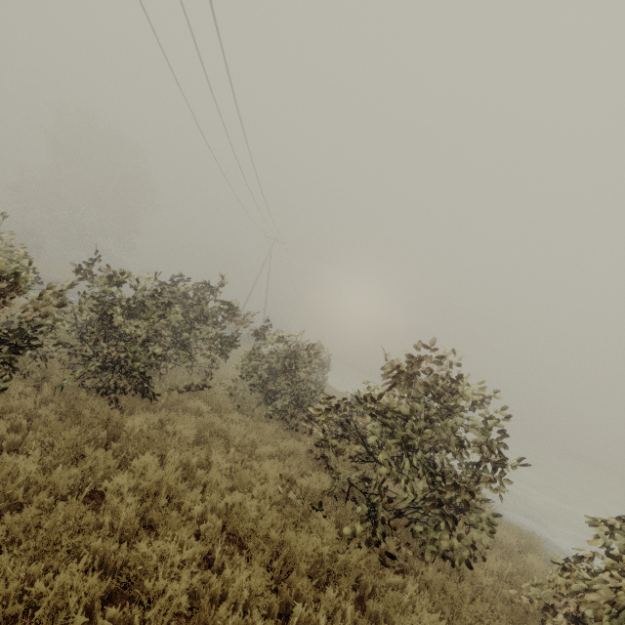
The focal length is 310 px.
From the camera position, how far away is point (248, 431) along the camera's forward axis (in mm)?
8250

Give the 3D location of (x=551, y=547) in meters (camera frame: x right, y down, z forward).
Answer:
(7.18, 7.06, 9.40)

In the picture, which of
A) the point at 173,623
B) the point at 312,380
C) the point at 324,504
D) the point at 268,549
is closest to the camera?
the point at 173,623

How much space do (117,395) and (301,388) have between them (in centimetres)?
479

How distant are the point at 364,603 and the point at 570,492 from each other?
26.4 meters

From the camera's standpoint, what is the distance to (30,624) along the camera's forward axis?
2.82 m

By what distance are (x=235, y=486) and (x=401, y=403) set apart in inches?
142

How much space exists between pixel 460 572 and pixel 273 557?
3606 mm

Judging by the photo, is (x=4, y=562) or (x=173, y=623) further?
(x=173, y=623)

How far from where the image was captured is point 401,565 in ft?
18.3

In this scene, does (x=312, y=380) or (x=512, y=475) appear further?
(x=512, y=475)

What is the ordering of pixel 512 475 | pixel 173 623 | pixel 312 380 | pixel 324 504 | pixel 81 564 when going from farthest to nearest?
pixel 512 475 > pixel 312 380 > pixel 324 504 > pixel 173 623 > pixel 81 564

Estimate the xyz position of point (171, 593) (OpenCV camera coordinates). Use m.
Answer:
(-1.36, 2.71, 3.02)

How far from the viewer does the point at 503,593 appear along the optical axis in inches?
212

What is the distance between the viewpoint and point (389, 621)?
13.3ft

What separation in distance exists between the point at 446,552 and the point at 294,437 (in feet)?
17.7

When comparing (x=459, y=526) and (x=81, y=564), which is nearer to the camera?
(x=81, y=564)

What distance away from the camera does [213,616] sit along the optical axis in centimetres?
319

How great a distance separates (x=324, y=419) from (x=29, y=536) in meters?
4.38

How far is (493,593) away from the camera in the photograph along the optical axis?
5098mm
